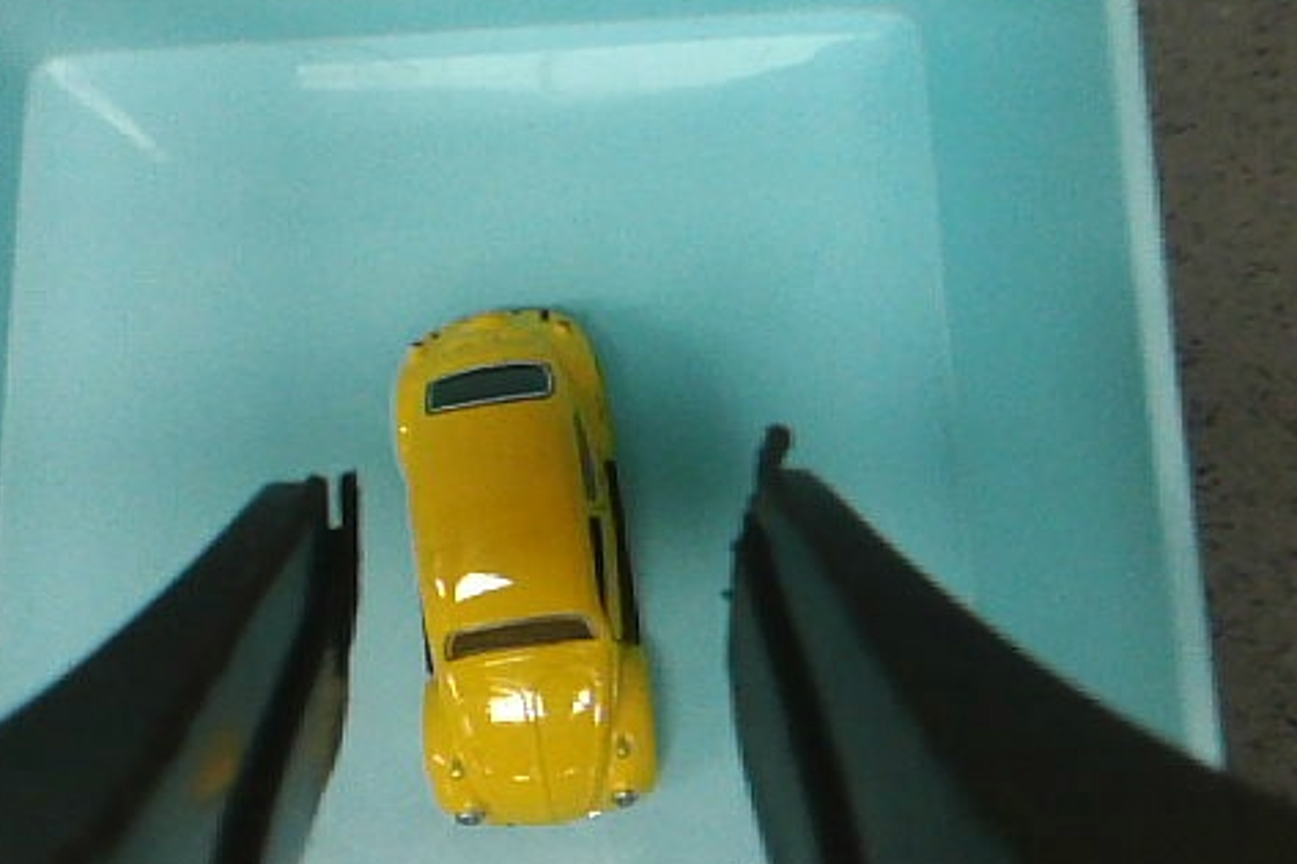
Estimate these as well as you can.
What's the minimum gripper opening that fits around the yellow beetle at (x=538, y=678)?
~42 millimetres
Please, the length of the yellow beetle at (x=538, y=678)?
~104 millimetres
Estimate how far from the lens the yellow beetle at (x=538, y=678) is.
~260 millimetres
